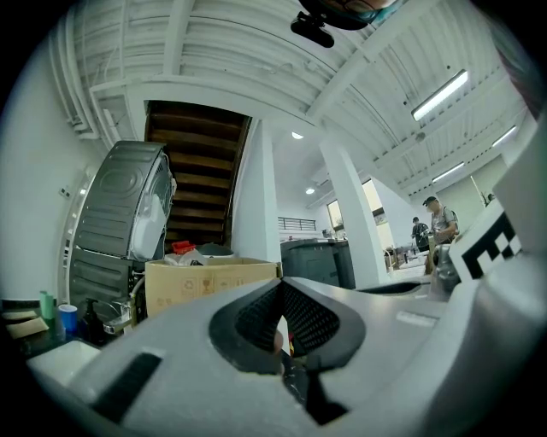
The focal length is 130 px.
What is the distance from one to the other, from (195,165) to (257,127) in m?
0.909

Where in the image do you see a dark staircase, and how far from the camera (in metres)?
[201,170], 1.543 metres

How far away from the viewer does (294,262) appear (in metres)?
0.964

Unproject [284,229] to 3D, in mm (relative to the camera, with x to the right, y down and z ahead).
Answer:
(367, 621, 6511)

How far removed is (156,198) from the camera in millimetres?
724

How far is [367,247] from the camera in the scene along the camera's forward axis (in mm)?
963

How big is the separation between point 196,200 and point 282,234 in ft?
16.481

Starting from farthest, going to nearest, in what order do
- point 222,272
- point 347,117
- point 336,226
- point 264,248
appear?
point 336,226 > point 347,117 > point 264,248 > point 222,272

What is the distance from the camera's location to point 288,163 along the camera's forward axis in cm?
512.0

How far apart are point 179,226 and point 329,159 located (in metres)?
2.424

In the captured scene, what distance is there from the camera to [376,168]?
2.186 m

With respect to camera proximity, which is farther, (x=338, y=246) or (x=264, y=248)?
(x=338, y=246)

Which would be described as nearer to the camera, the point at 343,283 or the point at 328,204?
the point at 343,283

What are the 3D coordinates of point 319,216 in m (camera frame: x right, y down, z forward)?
(2.549, -0.036, 7.582)

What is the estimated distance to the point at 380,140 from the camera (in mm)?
1696

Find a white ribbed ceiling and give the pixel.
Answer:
(257, 50)

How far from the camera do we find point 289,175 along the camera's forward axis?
5824 mm

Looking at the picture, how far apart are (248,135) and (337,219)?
6545 mm

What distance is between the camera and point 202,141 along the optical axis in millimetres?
1305
